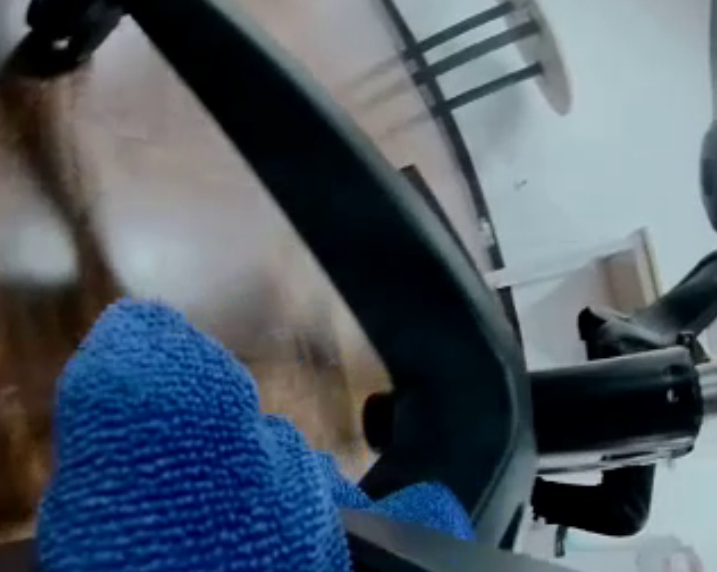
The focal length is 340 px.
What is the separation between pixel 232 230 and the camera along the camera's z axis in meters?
0.254

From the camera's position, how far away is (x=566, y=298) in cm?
225.8

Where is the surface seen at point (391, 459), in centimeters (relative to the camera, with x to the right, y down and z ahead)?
(1.7, 7.3, 13.9)

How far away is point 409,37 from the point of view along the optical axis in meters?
2.301

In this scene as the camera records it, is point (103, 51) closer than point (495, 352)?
No

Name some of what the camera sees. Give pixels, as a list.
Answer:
- cloth [191, 532]

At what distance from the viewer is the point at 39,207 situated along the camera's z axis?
0.126 m

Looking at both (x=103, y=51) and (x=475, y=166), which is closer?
(x=103, y=51)

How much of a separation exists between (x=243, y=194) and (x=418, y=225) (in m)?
0.190

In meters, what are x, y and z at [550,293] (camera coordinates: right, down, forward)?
(1.280, 0.029, 2.287)

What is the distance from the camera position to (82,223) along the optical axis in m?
0.146

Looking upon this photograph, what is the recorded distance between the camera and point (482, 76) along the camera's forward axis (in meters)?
2.231

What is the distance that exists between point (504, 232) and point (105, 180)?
261.4cm

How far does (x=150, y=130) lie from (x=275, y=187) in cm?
14.3

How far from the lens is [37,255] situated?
0.392 ft

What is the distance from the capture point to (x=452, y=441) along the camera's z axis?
138 millimetres

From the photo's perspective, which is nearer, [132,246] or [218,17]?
[218,17]

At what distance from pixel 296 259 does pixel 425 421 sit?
209mm
